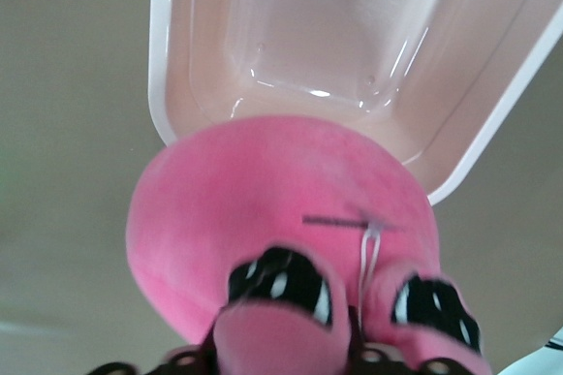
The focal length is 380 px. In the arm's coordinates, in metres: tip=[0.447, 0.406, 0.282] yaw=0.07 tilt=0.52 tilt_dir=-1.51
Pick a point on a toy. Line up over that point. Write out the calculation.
Toy: pixel (269, 223)
Going straight down, the gripper lands at: (299, 89)
Gap right in the image ~ -0.009 m
Gap up in the image ~ 0.028 m, ignoring height (the point only appears below the landing spot because of the viewpoint)
Image right, in the arm's axes = (cos(yaw), sin(yaw)) = (cos(0.07), sin(0.07)) = (0.998, 0.070)
Image up, in the arm's axes = (-sin(yaw), cos(yaw)) = (-0.070, 0.998)
Move = gap right * image right + gap up * image up = -0.009 * (0.998, 0.070) + 0.028 * (-0.070, 0.998) = (-0.011, 0.027) m
Target = tip + move = (0.447, 0.406) + (-0.011, 0.027) = (0.436, 0.433) m
Length of the move = sqrt((-0.011)**2 + 0.027**2) = 0.029 m
Lined up already (within 0.02 m)? 0.029 >= 0.02, so no
